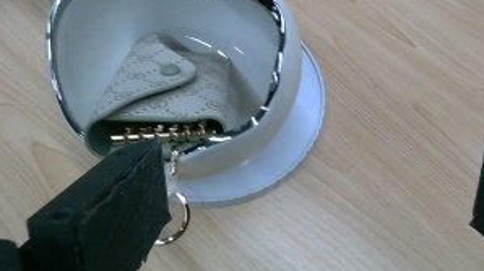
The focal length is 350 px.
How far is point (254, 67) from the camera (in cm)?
22.2
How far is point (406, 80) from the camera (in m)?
0.303
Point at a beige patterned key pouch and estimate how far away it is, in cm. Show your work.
Location: (163, 103)
Edges: (104, 92), (225, 102)
Apparent size = √((225 − 104)² + (102 − 92)²) = 121 px
Physical size ≈ 5.8 cm
Depth = focal length × physical size / apparent size = 350 × 5.8 / 121 = 16.8 cm
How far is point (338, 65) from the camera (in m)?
0.300
